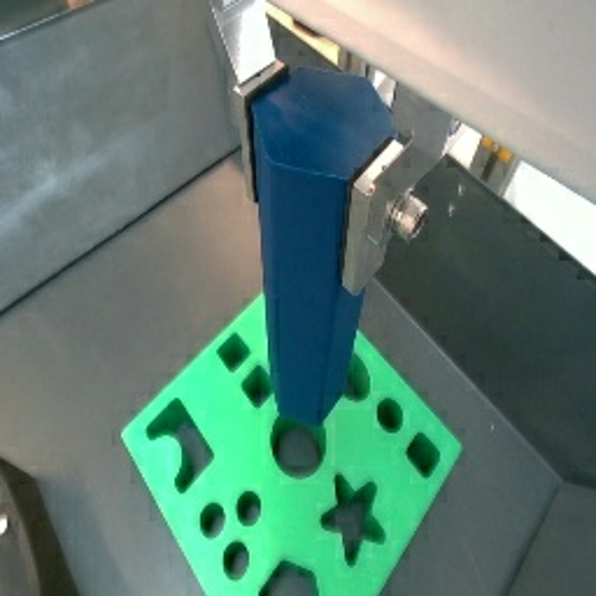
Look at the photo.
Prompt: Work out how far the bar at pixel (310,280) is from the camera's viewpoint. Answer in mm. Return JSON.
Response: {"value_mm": 141}

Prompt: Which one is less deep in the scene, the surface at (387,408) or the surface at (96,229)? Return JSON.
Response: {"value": "surface at (387,408)"}

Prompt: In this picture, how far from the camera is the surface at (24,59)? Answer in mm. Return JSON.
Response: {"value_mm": 423}

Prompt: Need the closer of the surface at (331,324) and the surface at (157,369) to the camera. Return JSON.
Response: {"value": "surface at (331,324)"}

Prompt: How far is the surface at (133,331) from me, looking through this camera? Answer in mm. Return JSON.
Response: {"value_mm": 432}

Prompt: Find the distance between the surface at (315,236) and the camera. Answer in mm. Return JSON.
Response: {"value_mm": 126}

